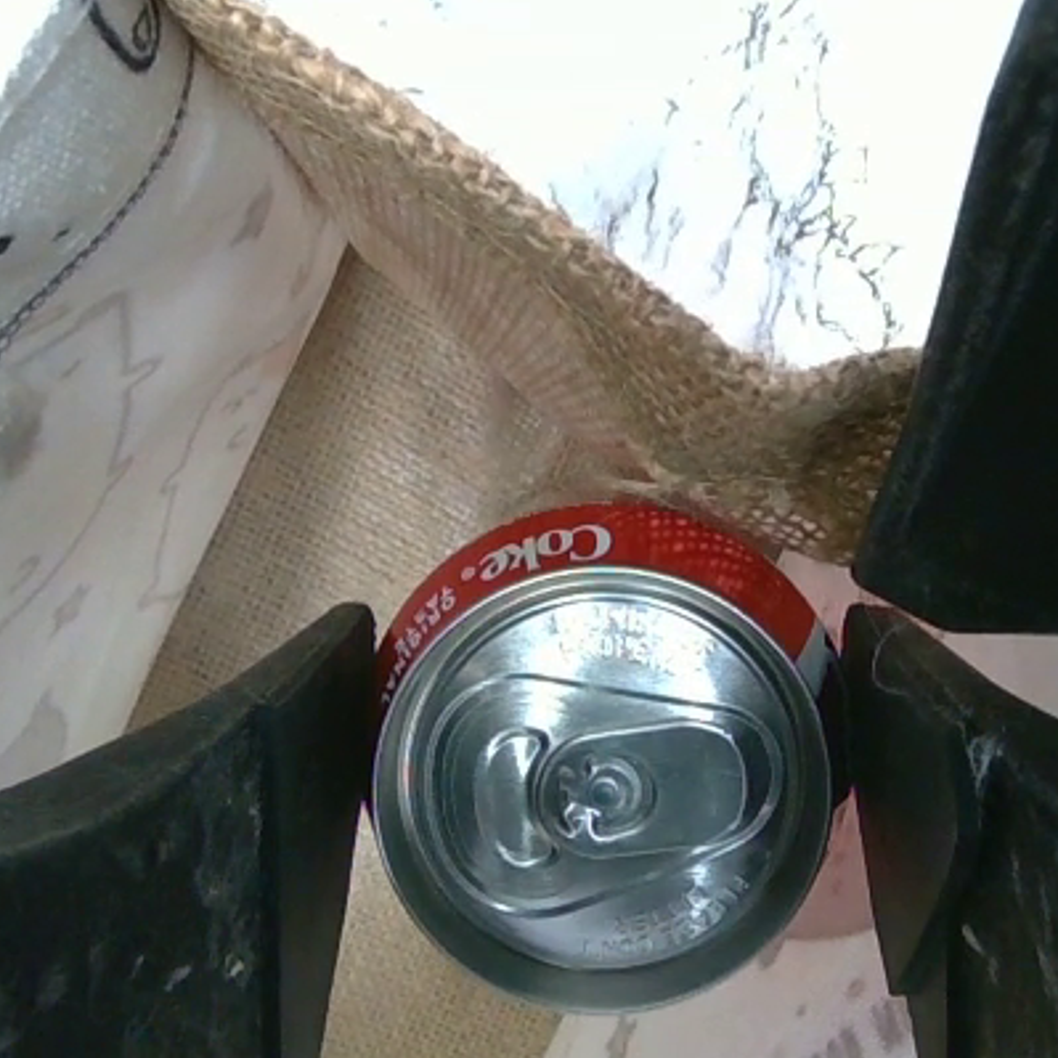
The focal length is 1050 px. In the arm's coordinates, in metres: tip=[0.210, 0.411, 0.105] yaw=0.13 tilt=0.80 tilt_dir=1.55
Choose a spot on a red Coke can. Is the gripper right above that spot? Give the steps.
Red Coke can: pixel (600, 783)
Going straight down, the gripper lands at: (614, 623)
Error right in the image ≈ -0.006 m
Error up in the image ≈ -0.011 m
Image right, in the arm's axes = (cos(yaw), sin(yaw)) = (cos(0.13), sin(0.13)) = (0.992, 0.130)
Image up, in the arm's axes = (-sin(yaw), cos(yaw)) = (-0.130, 0.992)
Move = error right × image right + error up × image up = -0.006 × (0.992, 0.130) + (-0.011) × (-0.130, 0.992) = (-0.005, -0.012) m
Target = tip + move = (0.210, 0.411) + (-0.005, -0.012) = (0.205, 0.399) m
Length of the move = √((-0.005)² + (-0.012)²) = 0.013 m
Lined up (within 0.02 m)? 0.013 < 0.02, so yes
